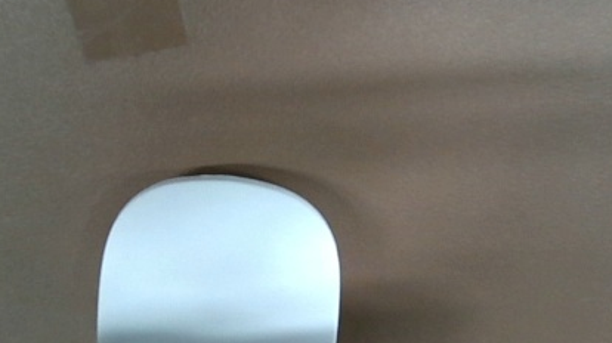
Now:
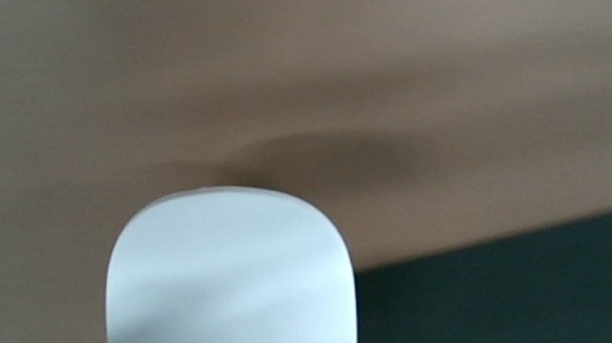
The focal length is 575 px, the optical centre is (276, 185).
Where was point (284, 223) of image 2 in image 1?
moved
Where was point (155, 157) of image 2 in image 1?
[551, 219]
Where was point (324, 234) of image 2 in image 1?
moved
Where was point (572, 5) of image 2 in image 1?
out of view
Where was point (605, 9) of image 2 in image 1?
out of view
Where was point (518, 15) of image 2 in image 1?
out of view
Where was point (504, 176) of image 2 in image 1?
out of view
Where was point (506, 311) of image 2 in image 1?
out of view
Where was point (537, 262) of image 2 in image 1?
out of view
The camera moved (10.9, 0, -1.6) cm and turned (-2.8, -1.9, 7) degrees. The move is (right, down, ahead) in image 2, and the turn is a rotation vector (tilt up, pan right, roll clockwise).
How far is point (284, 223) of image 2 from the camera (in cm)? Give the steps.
Match in image 1: it moved, so can't triangulate
Depth: about 13.3 cm
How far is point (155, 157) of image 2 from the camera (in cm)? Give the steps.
Match in image 1: (551, 219)
Lens distortion: small
Without the rotation = (551, 219) rotated by (2.8, 1.9, -7) degrees = (575, 156)
Parallax in x = 575 - 155 = 420 px
Pixels from centre = 575 - 276 = 299 px
Depth = (focal length * move right - pixels from centre * move ahead) / parallax = (575 * 10.9 - 299 * (-1.6)) / 420 = (6267.5 - (-478.4)) / 420 = 6745.9 / 420 = 16.1 cm
